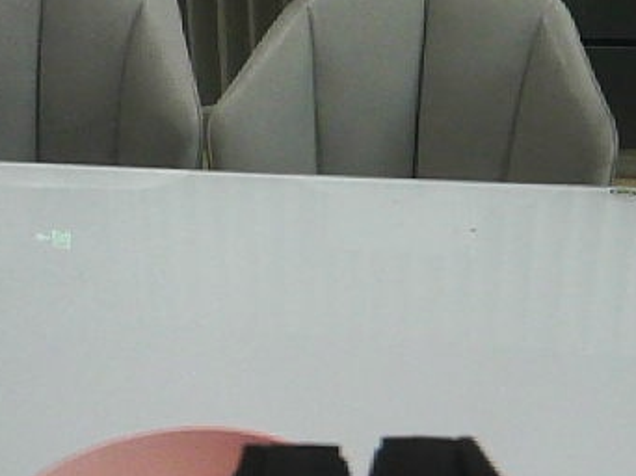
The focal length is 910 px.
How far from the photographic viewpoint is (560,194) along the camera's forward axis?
2.791 ft

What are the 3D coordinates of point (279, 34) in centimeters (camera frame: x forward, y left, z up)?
(116.3, 4.8, 25.6)

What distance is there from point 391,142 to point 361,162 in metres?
0.047

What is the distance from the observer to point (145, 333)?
58.8 centimetres

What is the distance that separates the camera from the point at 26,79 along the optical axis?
1.253 m

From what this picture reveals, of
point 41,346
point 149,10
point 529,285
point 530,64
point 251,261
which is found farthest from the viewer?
point 149,10

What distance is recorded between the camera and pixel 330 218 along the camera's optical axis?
79.2 cm

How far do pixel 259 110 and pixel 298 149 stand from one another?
0.073m

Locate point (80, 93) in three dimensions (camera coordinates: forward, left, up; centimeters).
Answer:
(122.3, 31.2, 19.0)

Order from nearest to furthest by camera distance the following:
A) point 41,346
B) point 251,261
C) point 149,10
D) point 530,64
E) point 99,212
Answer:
point 41,346 → point 251,261 → point 99,212 → point 530,64 → point 149,10

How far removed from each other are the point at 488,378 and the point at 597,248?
241 mm

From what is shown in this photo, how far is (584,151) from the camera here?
3.377 feet

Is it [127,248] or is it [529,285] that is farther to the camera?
[127,248]

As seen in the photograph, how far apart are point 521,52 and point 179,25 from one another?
438 mm

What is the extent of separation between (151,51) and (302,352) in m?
0.699

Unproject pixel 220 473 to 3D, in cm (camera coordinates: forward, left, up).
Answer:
(37.4, 4.0, -9.6)

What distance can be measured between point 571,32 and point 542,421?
725 mm

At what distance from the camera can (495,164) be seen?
1.136 m

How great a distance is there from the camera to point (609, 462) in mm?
458

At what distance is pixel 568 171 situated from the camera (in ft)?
3.430

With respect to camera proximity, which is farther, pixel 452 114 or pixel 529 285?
pixel 452 114

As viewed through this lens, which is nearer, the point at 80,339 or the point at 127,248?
the point at 80,339

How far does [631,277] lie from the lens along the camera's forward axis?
26.53 inches
